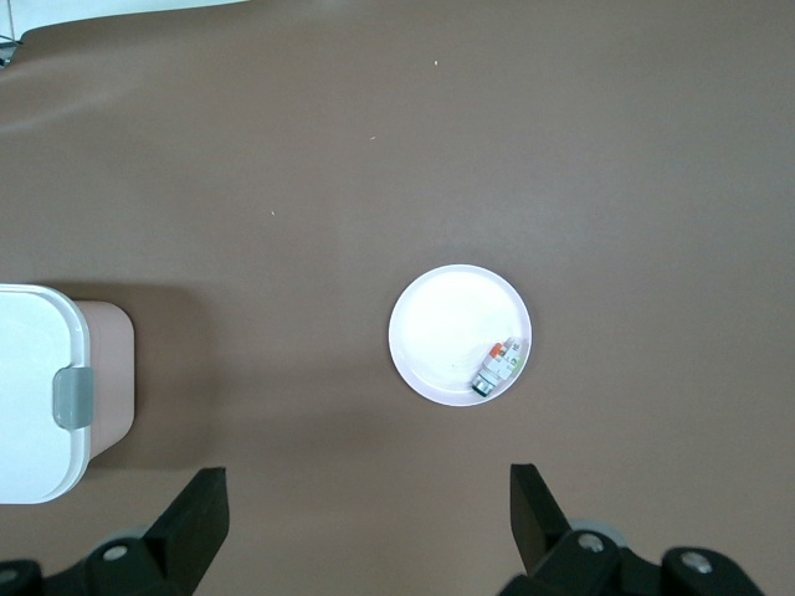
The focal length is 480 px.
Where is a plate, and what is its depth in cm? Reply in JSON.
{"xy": [460, 309], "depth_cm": 63.5}
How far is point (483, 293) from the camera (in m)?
0.631
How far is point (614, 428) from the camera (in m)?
0.635
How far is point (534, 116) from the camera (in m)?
0.628
